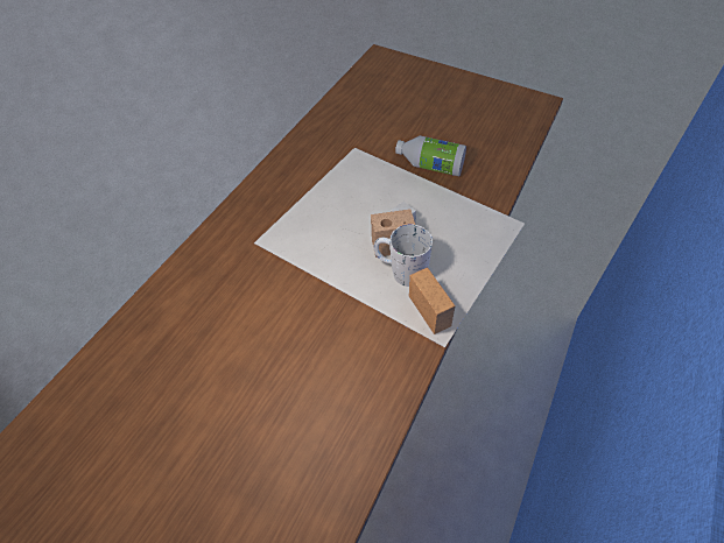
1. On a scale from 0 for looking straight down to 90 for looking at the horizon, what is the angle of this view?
37°
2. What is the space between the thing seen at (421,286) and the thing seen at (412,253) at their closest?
1.0 cm
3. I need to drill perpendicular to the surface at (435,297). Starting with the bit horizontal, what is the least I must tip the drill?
89°
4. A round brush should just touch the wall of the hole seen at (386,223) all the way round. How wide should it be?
2.3 cm
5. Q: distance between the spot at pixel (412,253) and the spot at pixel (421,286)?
12.5 cm
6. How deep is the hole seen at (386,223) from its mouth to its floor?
2.2 cm
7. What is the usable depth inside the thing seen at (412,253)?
9.7 cm
